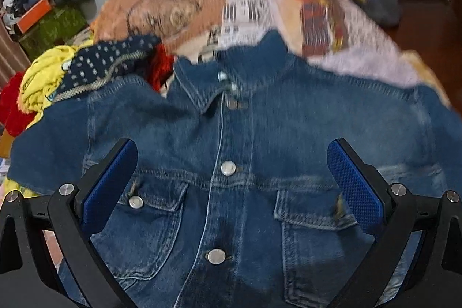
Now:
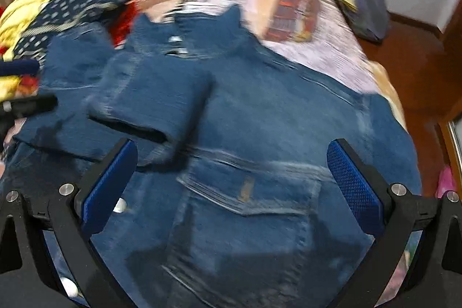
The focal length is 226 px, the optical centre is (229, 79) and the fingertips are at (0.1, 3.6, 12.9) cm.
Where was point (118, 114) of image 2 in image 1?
[181, 164]
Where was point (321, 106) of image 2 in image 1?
[381, 109]
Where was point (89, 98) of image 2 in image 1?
[143, 153]
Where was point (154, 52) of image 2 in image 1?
[206, 94]
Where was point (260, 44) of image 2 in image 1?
[307, 62]
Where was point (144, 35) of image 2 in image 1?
[190, 79]
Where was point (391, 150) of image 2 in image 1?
[448, 131]
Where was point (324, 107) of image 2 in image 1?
[384, 110]
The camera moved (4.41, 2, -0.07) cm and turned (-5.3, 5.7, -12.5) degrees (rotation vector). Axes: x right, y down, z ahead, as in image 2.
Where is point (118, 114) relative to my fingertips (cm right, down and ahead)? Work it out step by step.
Same point in image 1: (181, 164)
Lens distortion: too large to triangulate
Depth ~ 20.5 cm
Right of the camera ~ -11.1 cm
Down from the camera ~ 3.5 cm
Offset = (right, down, depth) - fingertips = (-11.1, 3.5, 20.5) - (0.1, 3.6, 12.9) = (-11.2, -0.1, 7.6) cm
Is that point where the fingertips would close? no
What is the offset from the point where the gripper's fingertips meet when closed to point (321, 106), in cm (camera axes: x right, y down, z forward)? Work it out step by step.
Same point in image 1: (381, 109)
Lens distortion: too large to triangulate
Depth ~ 26.0 cm
Right of the camera ~ 11.3 cm
Down from the camera ~ 3.3 cm
Offset = (right, down, depth) - fingertips = (11.3, 3.3, 26.0) - (0.1, 3.6, 12.9) = (11.2, -0.3, 13.1) cm
Is that point where the fingertips would close? no
